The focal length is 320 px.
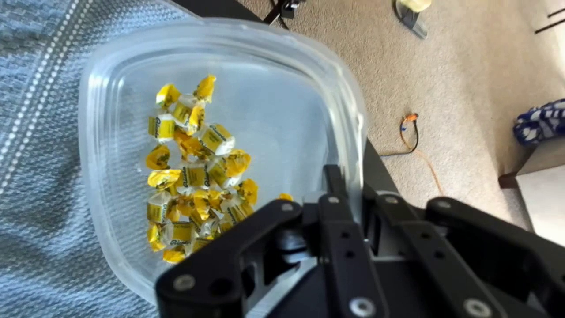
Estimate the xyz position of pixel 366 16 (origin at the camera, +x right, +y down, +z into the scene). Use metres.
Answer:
(0.430, -0.753, 1.699)

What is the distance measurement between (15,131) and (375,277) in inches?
10.89

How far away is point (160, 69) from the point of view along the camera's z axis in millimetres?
193

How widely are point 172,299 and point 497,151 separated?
2.72 m

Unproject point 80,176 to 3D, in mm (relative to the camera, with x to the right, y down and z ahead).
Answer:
(-162, 13, 257)

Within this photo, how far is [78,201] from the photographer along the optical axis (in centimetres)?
25.4

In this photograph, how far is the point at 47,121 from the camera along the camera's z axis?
0.25 m

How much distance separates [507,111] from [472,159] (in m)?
0.70

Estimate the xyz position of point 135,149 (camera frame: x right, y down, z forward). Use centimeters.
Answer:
(-10.4, -0.7, 22.5)

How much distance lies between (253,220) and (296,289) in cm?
3.4

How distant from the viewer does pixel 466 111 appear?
214.9 cm

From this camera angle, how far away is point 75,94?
0.26m

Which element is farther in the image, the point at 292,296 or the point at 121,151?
the point at 121,151

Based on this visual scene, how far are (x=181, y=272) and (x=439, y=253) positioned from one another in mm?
71

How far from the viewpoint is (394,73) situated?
177.2 centimetres

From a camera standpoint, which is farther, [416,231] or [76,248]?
[76,248]

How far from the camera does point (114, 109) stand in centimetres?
20.3

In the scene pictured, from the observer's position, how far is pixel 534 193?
228.0cm

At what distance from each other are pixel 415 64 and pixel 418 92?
16.4 cm

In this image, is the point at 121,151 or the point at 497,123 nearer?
the point at 121,151

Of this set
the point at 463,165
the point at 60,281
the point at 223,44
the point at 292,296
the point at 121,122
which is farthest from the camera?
the point at 463,165

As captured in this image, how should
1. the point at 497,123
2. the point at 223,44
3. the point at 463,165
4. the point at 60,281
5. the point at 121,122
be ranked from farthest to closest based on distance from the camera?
the point at 497,123 → the point at 463,165 → the point at 60,281 → the point at 121,122 → the point at 223,44

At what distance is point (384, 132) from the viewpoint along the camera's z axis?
167.3 cm
